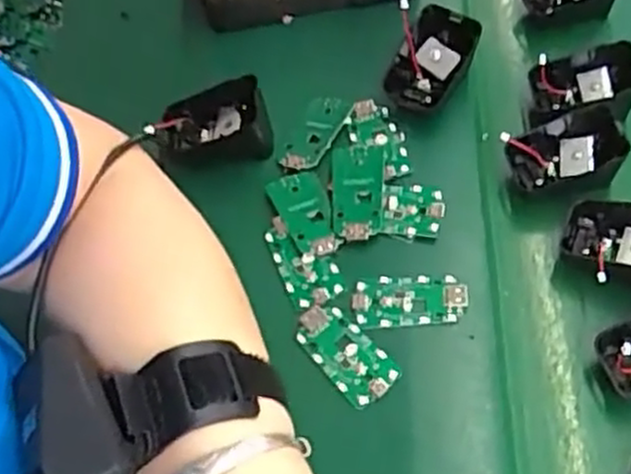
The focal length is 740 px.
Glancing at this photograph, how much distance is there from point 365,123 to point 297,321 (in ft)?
0.484

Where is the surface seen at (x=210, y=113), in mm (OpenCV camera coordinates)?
(-65, -78, 494)

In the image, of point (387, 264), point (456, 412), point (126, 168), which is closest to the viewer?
point (126, 168)

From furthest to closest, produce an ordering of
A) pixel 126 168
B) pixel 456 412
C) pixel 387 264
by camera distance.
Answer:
pixel 387 264
pixel 456 412
pixel 126 168

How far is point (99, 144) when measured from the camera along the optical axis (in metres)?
0.345

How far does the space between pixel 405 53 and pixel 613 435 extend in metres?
0.275

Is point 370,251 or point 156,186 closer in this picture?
point 156,186

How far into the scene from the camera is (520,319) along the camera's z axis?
41.3 cm

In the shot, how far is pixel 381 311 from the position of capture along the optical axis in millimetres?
419

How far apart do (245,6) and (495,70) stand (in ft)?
0.595

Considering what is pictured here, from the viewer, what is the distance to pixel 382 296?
42.3 cm

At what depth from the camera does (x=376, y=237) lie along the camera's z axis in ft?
1.459

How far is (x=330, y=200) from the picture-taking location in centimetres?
45.9

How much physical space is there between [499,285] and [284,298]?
0.412 ft

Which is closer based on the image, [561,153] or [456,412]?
[456,412]

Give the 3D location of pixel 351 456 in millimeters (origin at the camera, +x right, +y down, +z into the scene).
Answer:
(18, 113, 373)

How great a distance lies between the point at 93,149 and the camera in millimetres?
341

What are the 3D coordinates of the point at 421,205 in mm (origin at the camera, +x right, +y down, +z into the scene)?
(64, -19, 446)

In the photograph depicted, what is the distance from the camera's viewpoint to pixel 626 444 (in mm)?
373

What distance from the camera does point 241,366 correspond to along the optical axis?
30.4 cm

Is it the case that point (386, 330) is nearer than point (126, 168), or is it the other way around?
point (126, 168)

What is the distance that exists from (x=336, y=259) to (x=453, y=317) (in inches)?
3.07

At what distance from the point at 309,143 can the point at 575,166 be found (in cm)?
17.0
